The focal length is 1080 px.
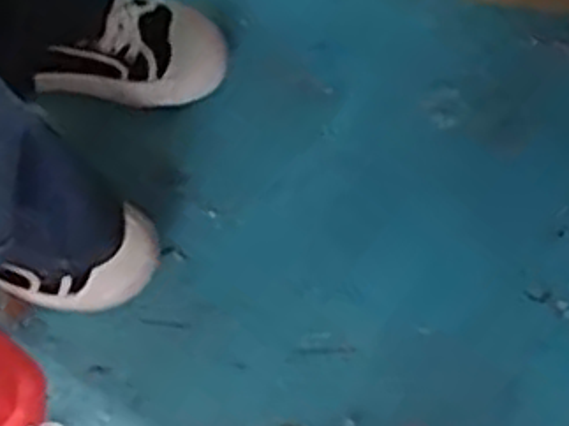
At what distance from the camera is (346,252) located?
88.1 centimetres

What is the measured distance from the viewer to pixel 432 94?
3.023 ft

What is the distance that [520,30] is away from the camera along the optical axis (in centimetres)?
93.7

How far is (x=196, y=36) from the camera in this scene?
89.1cm

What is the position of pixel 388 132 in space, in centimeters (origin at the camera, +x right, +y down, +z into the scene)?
(8.6, -6.7, 91.5)

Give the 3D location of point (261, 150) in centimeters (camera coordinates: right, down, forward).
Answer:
(-1.9, -5.2, 90.6)

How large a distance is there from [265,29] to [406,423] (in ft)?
1.170

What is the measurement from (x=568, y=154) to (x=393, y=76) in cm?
15.5

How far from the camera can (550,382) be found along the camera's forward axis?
0.843m

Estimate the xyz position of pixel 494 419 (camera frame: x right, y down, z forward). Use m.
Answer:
(0.157, 0.156, 0.834)

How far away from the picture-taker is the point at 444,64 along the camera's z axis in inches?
36.53

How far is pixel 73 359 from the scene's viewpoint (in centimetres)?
83.2

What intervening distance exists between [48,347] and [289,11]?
0.360m

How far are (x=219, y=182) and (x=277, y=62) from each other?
120mm

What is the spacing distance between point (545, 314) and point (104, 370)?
13.58 inches

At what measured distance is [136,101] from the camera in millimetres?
882

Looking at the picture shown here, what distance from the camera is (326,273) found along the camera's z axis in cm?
87.5

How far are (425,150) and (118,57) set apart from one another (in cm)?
26.4

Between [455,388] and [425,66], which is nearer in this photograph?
[455,388]
